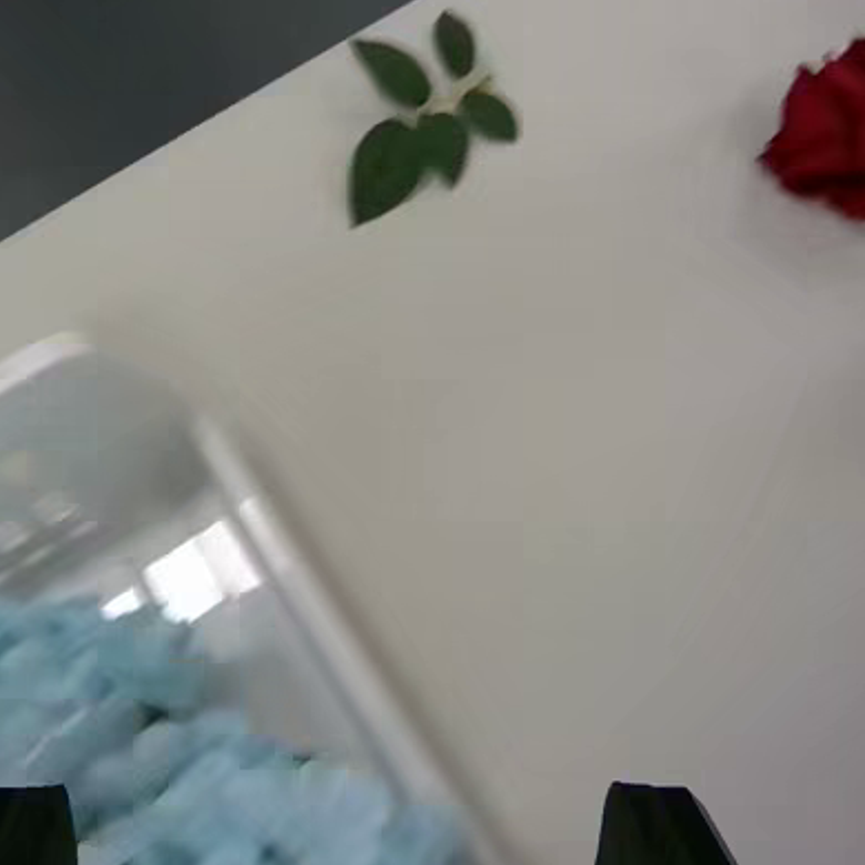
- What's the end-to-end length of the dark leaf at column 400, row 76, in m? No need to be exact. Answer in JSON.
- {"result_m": 0.05}
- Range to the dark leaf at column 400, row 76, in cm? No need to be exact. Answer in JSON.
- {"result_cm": 55}
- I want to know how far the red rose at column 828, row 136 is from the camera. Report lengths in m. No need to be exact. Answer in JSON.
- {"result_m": 0.46}
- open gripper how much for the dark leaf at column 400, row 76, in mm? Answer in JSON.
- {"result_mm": 29}
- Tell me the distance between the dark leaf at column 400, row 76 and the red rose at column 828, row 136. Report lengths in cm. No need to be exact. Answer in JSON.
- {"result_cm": 25}
